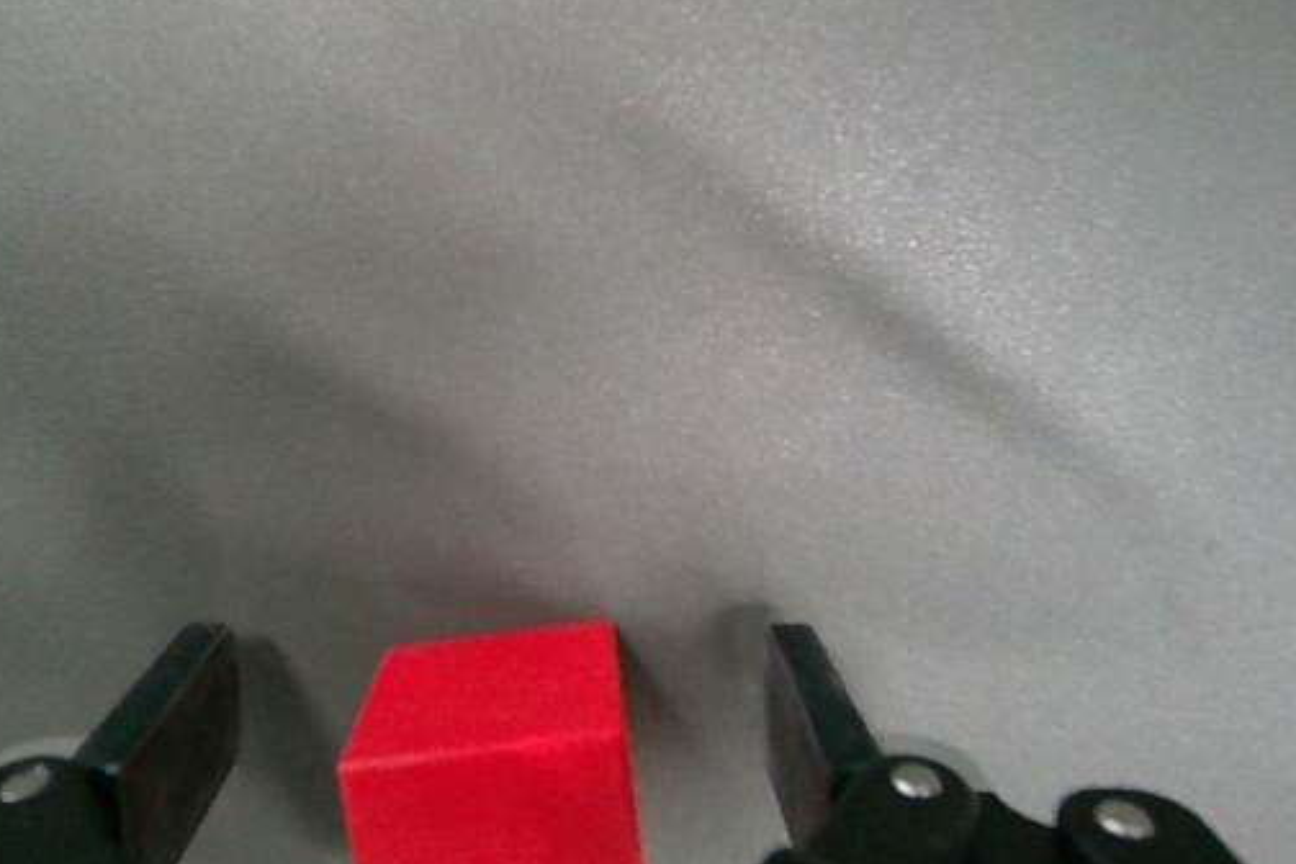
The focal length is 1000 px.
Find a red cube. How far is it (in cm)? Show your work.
Position in the image: (489, 780)
Edge pixels: (344, 809), (632, 773)
Size in the image = sqrt((632 - 344)**2 + (809 - 773)**2) = 290 px
Actual size ~ 3.5 cm
Depth = focal length * actual size / size in the image = 1000 * 3.5 / 290 = 12.1 cm
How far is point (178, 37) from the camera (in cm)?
14.8
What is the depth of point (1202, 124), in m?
0.149
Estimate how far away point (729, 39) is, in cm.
14.8
